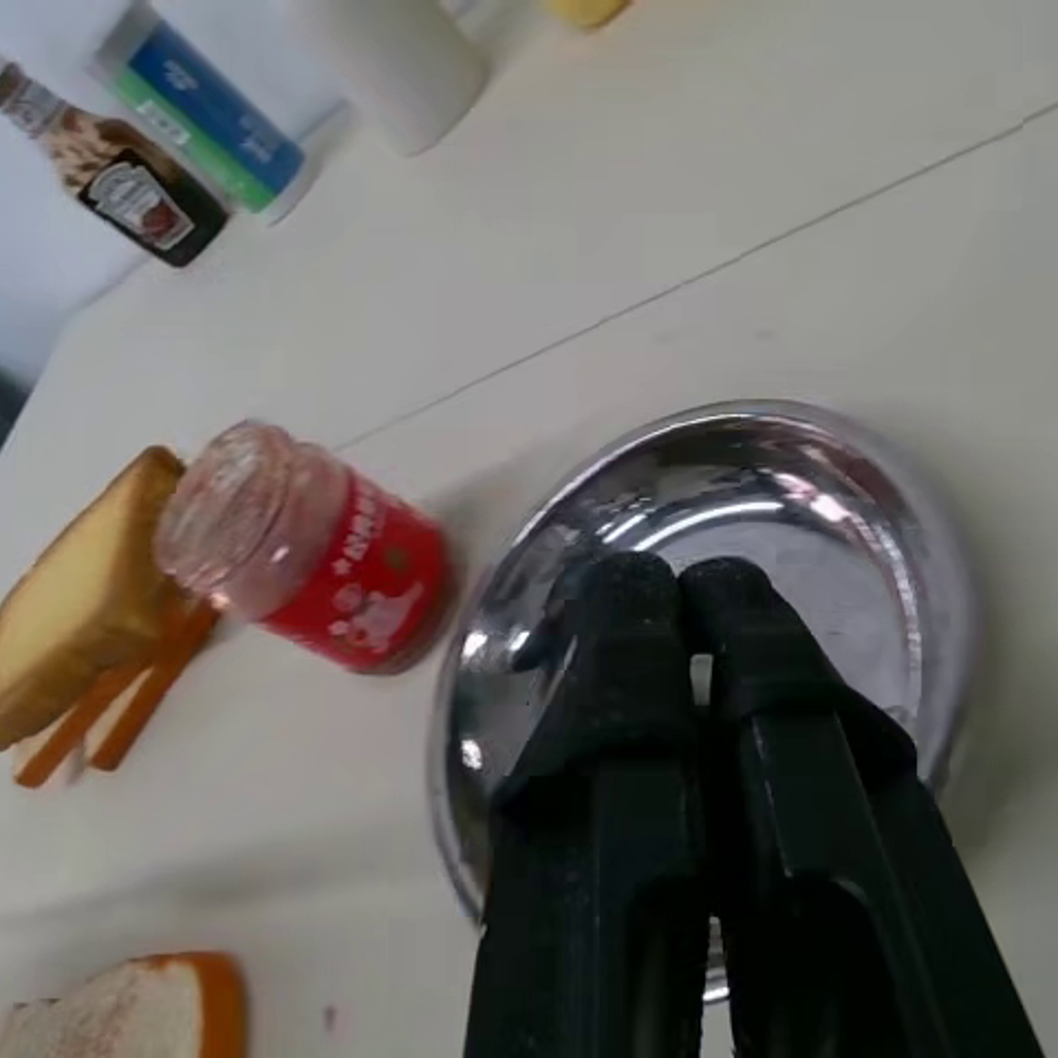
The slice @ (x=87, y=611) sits 36.5 cm from the camera.
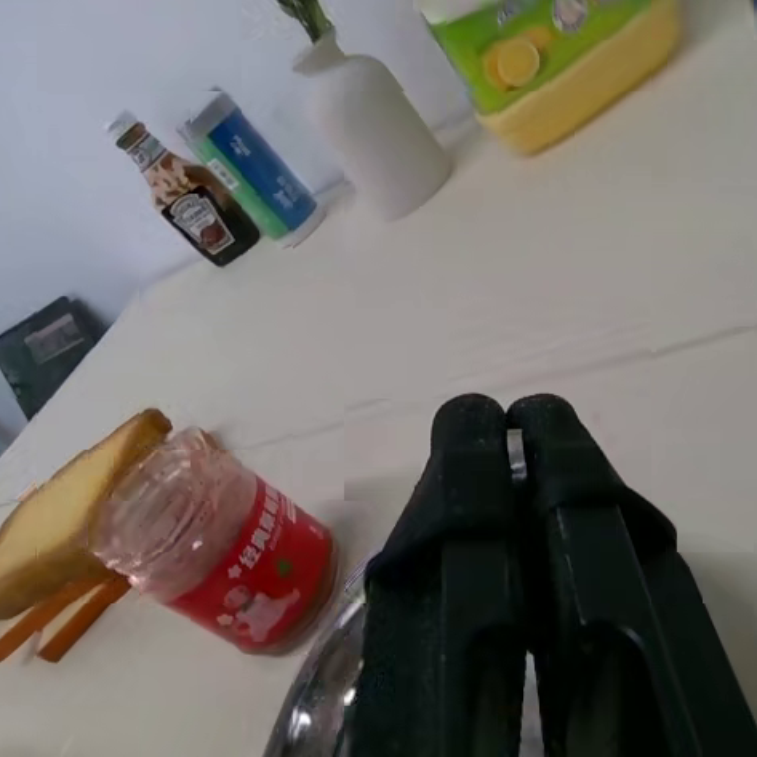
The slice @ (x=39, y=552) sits 34.7 cm from the camera.
